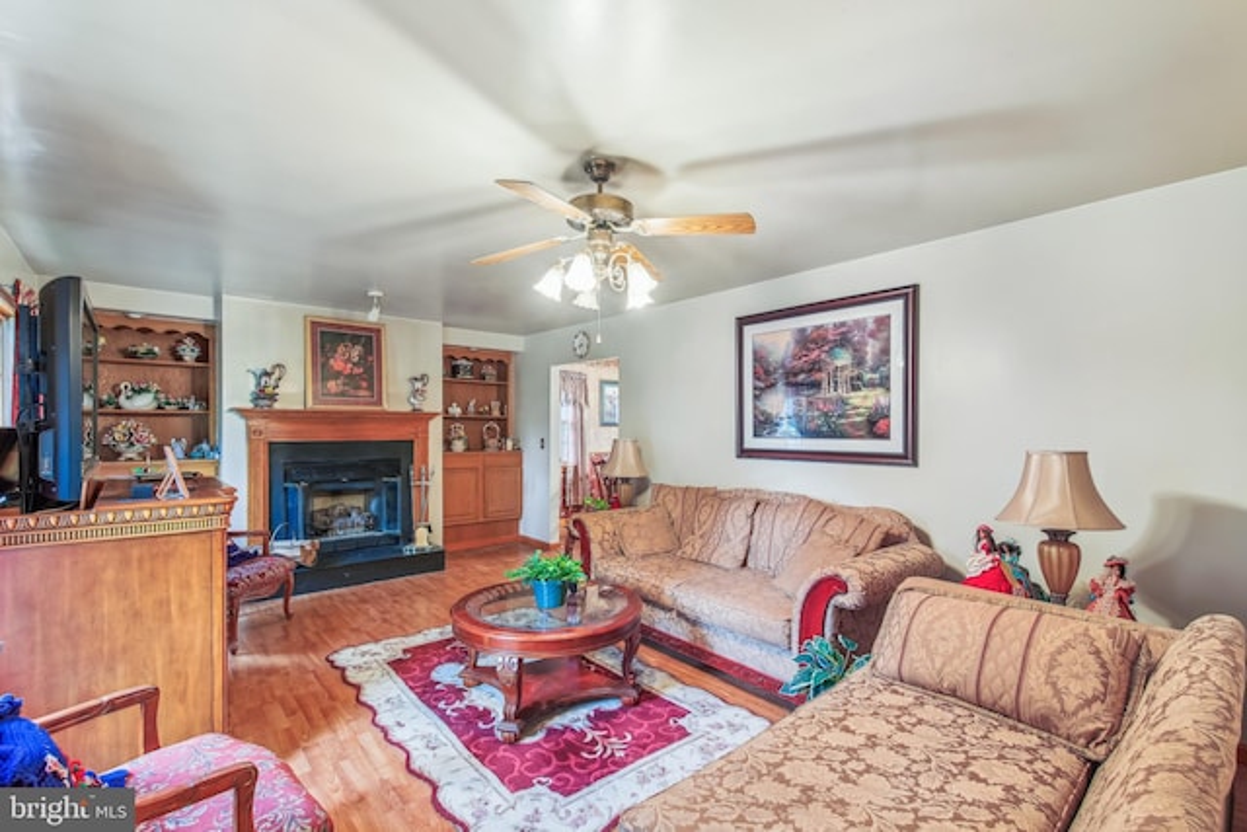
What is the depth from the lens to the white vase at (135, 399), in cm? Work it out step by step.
Opposite edges: (117, 397), (158, 401)
True span across the line of sight ≈ 31.7 cm
Span in pixels = √((158 - 117)² + (401 - 397)²) = 41 px
Focal length ≈ 560 px
Distance = focal length × true span / span in pixels = 560 × 31.7 / 41 = 433.0 cm
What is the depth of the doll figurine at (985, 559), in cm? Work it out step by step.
Opposite edges: (987, 524), (987, 590)
True span across the line of sight ≈ 27.7 cm
Span in pixels = 590 - 524 = 66 px
Distance = focal length × true span / span in pixels = 560 × 27.7 / 66 = 235.0 cm
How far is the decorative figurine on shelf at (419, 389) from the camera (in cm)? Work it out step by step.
Opposite edges: (420, 373), (417, 411)
True span across the line of sight ≈ 36.7 cm
Span in pixels = √((420 - 417)² + (411 - 373)²) = 38 px
Distance = focal length × true span / span in pixels = 560 × 36.7 / 38 = 540.8 cm
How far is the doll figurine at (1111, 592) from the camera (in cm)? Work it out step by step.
Opposite edges: (1112, 556), (1112, 617)
True span across the line of sight ≈ 23.0 cm
Span in pixels = 617 - 556 = 61 px
Distance = focal length × true span / span in pixels = 560 × 23.0 / 61 = 211.1 cm
